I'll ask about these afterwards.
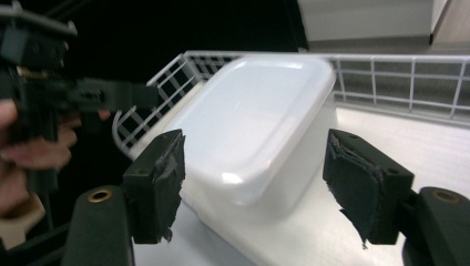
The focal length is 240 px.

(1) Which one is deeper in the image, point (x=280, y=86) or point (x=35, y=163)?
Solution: Point (x=280, y=86)
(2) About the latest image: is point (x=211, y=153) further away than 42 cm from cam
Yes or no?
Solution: No
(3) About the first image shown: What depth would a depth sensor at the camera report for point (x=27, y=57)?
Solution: About 22 cm
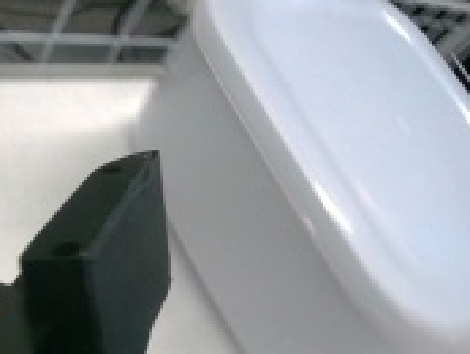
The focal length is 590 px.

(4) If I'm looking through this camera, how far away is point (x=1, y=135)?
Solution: About 42 cm
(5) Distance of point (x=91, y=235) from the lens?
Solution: About 8 cm
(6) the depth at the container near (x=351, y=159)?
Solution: About 35 cm
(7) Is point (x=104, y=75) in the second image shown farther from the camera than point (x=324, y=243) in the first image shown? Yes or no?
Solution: Yes
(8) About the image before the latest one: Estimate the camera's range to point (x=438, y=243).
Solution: About 5 cm
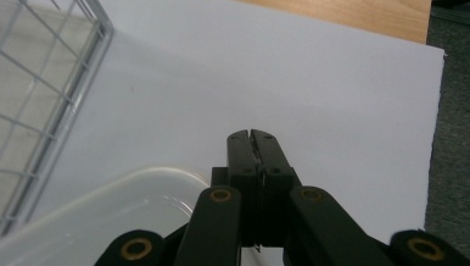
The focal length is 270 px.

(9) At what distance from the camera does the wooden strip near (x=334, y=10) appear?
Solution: About 21 cm
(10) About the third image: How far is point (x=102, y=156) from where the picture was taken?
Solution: About 17 cm
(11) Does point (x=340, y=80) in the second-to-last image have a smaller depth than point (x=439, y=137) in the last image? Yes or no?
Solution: Yes
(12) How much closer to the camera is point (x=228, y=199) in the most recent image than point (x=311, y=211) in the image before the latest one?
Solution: 26 cm
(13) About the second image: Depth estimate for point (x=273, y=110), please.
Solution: About 34 cm
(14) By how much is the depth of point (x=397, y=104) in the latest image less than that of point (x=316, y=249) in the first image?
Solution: 15 cm
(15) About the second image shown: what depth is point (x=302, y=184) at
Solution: About 33 cm
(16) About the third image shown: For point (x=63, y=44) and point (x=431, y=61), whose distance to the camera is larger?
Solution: Point (x=431, y=61)
